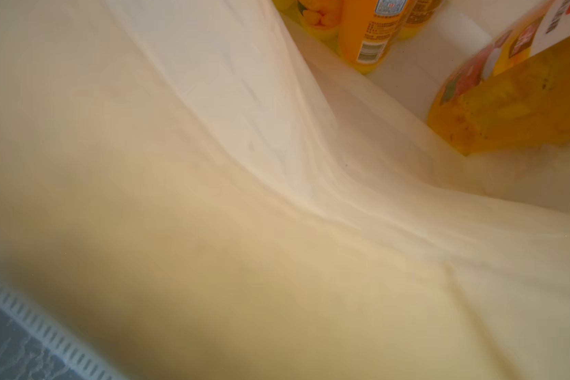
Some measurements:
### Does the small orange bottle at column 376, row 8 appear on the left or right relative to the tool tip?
Right

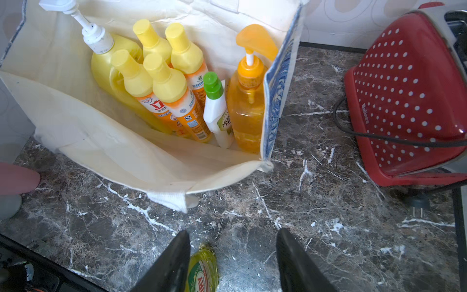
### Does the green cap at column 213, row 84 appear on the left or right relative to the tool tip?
Left

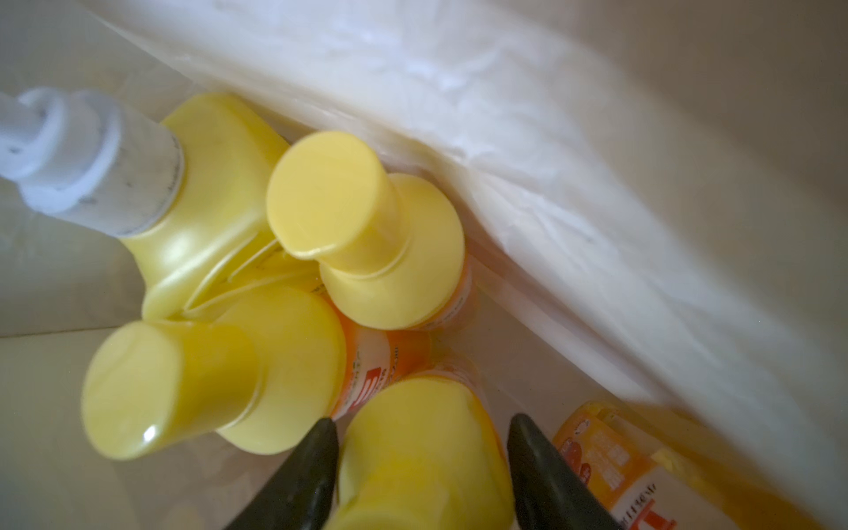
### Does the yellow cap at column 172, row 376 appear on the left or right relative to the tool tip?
Left

